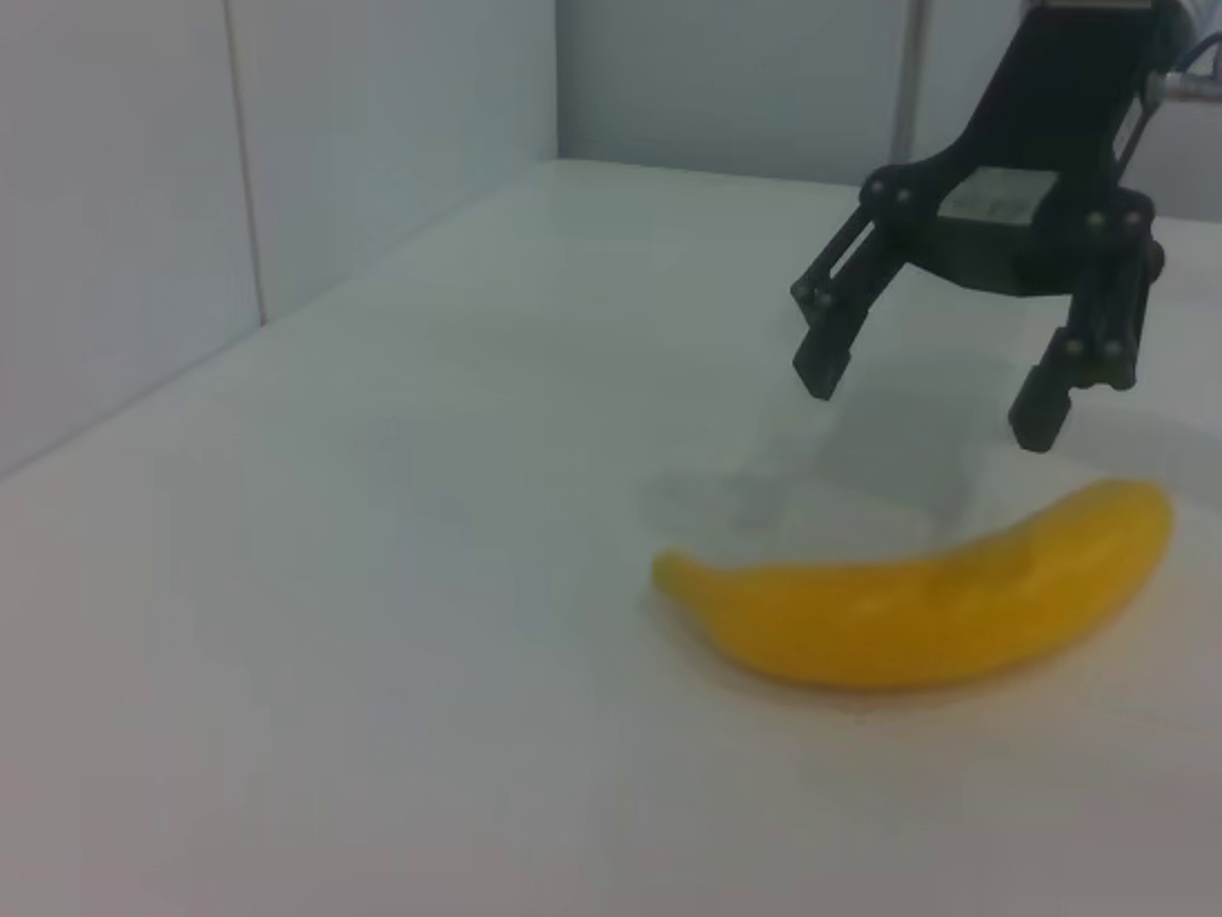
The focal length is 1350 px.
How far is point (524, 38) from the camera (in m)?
0.92
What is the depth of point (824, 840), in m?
0.36
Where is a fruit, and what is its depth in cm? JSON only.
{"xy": [935, 597], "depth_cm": 40.6}
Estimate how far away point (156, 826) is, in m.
0.37
